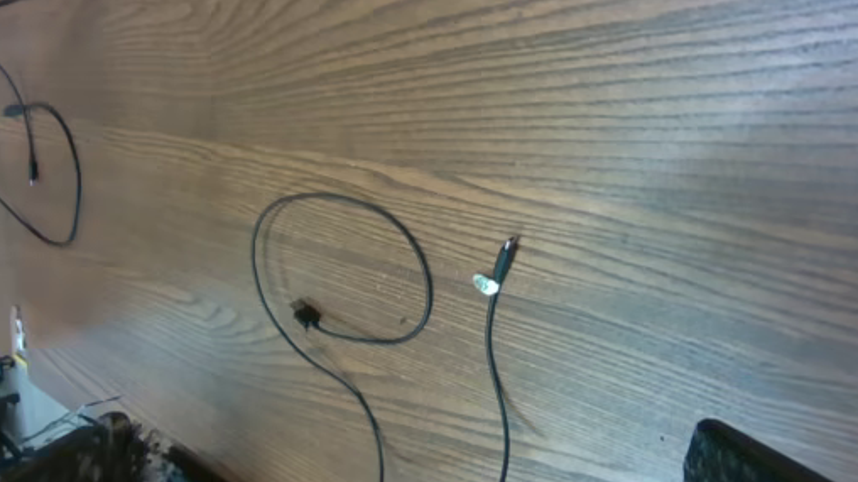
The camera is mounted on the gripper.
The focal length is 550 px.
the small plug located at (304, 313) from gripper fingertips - 0.39 metres
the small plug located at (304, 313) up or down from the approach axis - down
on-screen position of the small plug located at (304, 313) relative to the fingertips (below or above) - above
